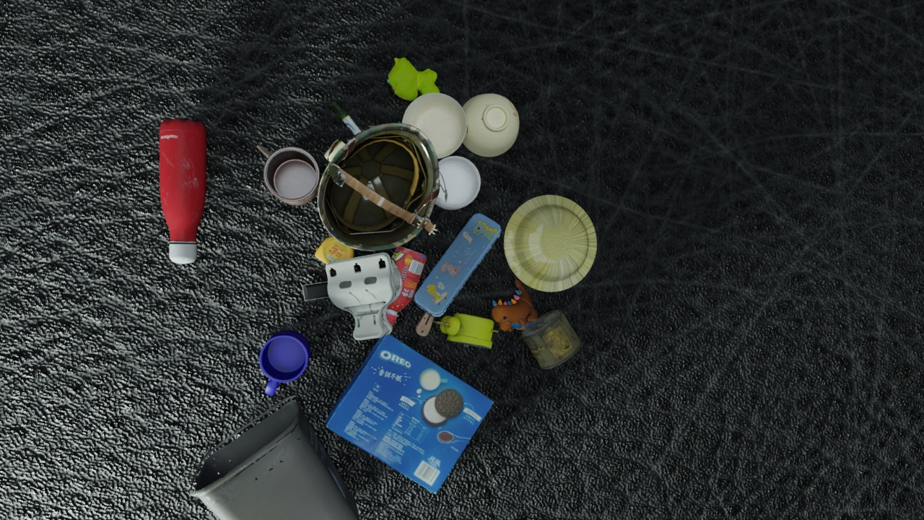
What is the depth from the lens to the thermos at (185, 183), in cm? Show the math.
Opposite edges: (182, 120), (182, 264)
Physical span across the view ≈ 24.3 cm
Span in the image = 264 - 120 = 144 px
Focal length ≈ 660 px
Depth = focal length · physical span / span in the image = 660 · 24.3 / 144 = 111.4 cm
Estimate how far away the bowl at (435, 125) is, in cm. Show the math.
Opposite edges: (415, 99), (461, 144)
Physical span across the view ≈ 11.7 cm
Span in the image = √((461 - 415)² + (144 - 99)²) = 64 px
Depth = focal length · physical span / span in the image = 660 · 11.7 / 64 = 120.7 cm
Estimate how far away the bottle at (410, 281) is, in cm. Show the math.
Opposite edges: (413, 250), (390, 324)
Physical span across the view ≈ 13.9 cm
Span in the image = √((413 - 390)² + (324 - 250)²) = 77 px
Depth = focal length · physical span / span in the image = 660 · 13.9 / 77 = 119.1 cm
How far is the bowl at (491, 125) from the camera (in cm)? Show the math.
Opposite edges: (491, 93), (491, 157)
Physical span across the view ≈ 11.7 cm
Span in the image = 157 - 93 = 64 px
Depth = focal length · physical span / span in the image = 660 · 11.7 / 64 = 120.7 cm
